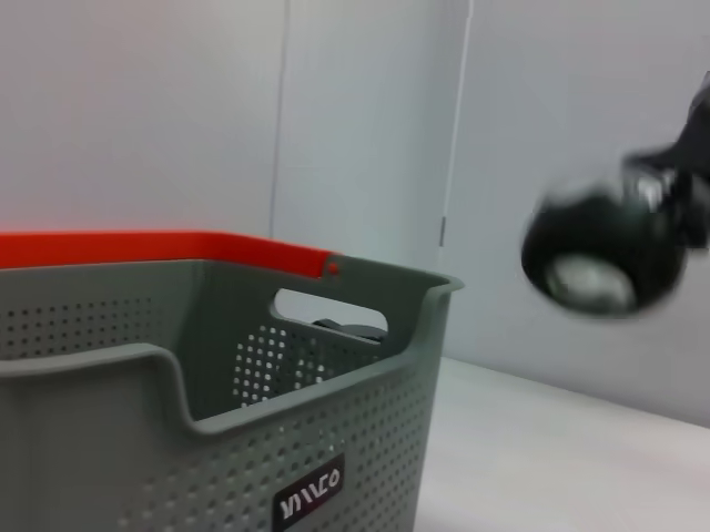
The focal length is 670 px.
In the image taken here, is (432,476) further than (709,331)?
No

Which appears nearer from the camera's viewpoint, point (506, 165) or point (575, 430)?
point (575, 430)

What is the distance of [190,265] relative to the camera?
0.573 metres

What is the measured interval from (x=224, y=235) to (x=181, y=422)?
34.8 centimetres

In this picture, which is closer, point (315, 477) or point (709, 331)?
point (315, 477)

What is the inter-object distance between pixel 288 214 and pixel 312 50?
165 mm

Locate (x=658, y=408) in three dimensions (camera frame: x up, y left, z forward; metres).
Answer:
(-0.176, -0.397, 0.875)

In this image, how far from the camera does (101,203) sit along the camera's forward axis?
1.679ft

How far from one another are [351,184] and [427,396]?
1.262 ft

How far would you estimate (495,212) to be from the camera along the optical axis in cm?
95.7

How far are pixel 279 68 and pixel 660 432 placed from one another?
58.9cm

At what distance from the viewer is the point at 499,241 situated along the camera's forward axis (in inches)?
37.67

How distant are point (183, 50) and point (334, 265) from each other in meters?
0.212

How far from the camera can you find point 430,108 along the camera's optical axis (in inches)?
35.57

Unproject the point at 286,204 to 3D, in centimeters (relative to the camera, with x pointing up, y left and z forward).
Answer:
(6.8, 6.3, 68.9)

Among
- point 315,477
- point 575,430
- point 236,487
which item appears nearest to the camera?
point 236,487

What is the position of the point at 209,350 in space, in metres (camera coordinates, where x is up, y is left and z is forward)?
(-0.069, 0.121, 0.588)

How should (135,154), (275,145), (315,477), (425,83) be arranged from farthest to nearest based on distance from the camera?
(425,83) > (275,145) > (135,154) > (315,477)

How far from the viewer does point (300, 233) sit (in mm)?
714

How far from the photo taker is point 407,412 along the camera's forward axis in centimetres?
41.6

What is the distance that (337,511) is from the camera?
1.174 ft

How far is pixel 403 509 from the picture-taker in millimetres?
437

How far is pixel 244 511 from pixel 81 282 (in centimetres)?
27.2
